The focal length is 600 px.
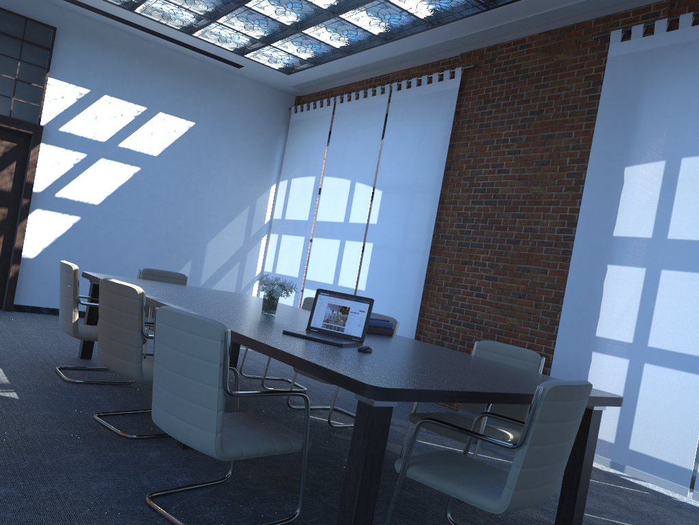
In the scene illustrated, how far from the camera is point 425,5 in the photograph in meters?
6.08

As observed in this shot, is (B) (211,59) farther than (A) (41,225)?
Yes

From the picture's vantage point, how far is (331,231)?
8555mm

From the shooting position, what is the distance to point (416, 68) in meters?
7.71

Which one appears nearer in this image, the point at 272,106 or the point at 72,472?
the point at 72,472

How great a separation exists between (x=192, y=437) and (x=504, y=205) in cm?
460

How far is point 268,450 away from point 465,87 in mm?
5481

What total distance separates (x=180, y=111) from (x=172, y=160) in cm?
72

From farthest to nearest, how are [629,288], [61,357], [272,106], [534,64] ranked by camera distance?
[272,106] > [534,64] > [61,357] > [629,288]

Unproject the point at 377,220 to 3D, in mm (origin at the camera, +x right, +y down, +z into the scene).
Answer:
(355, -849, 7766)

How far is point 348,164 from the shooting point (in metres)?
8.44

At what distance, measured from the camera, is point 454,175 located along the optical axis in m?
6.89

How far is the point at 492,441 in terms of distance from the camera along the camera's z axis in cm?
246

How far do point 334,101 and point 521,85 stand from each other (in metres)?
3.41

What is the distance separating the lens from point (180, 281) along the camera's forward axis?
664 cm

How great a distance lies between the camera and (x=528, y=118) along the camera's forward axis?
6.17 meters

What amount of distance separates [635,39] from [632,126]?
30.6 inches

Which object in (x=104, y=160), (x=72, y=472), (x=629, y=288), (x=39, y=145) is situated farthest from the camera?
(x=104, y=160)

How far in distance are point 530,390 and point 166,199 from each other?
727 cm

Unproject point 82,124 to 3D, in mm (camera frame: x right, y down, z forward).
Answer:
(-3596, -2181, 8160)

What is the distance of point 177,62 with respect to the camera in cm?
881

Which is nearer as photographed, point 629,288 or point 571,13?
point 629,288

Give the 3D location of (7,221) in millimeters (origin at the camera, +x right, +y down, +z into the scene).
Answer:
(-4421, -845, 7812)
